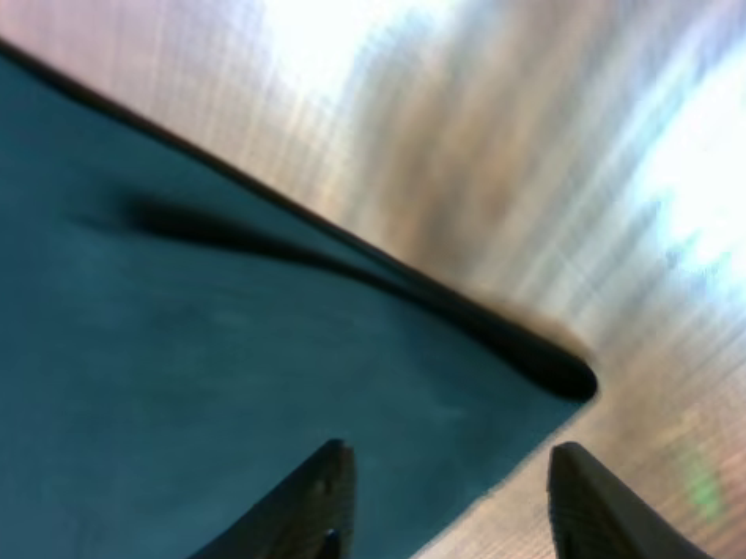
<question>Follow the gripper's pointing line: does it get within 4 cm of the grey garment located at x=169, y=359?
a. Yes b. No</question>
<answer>b.</answer>
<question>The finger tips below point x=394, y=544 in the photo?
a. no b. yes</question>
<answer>a.</answer>
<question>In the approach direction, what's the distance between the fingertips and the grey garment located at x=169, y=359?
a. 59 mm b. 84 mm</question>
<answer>a.</answer>
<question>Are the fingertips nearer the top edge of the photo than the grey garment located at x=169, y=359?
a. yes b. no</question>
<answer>b.</answer>
